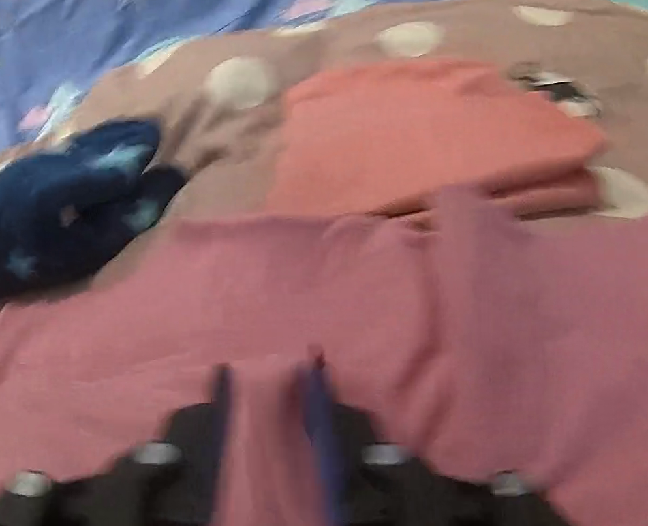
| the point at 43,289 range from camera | 0.24 meters |
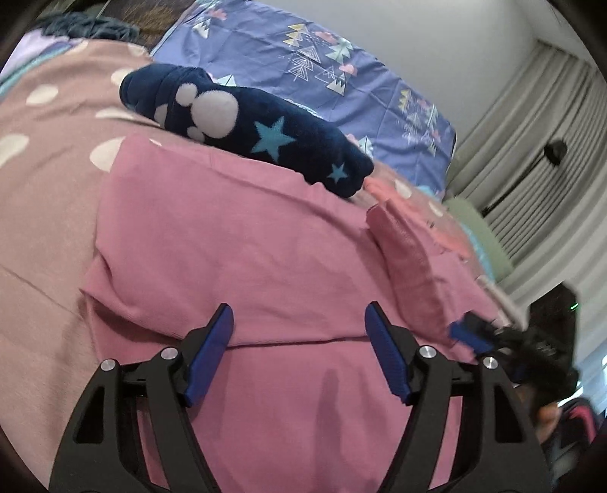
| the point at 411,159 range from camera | 0.97 meters |
